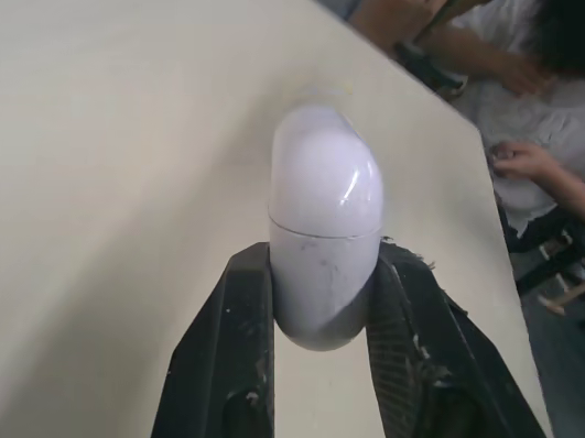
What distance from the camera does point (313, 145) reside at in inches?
2.93

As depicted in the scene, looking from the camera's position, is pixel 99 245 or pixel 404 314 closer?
pixel 404 314

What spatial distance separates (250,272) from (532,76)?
103.4 cm

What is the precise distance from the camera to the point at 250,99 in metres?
0.31

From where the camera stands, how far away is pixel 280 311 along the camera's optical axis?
8.0 centimetres

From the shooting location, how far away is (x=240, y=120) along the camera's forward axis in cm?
28.7

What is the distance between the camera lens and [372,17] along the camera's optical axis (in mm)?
940

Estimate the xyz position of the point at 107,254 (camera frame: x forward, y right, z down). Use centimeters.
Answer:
(17.0, -7.4, 1.4)

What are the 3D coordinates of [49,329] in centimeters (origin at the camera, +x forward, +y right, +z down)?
(14.0, -8.1, 3.7)

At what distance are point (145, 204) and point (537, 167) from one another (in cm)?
86.6

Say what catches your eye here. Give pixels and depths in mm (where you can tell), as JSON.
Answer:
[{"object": "case", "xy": [324, 238], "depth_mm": 71}, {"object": "table", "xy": [414, 163]}]

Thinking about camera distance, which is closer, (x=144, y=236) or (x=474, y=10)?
(x=144, y=236)

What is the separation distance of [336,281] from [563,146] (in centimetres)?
105.5

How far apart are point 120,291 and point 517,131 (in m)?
0.99

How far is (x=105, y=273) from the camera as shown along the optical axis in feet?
0.54

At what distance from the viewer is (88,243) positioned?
0.556 ft

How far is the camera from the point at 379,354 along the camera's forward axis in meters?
0.07

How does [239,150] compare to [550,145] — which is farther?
[550,145]
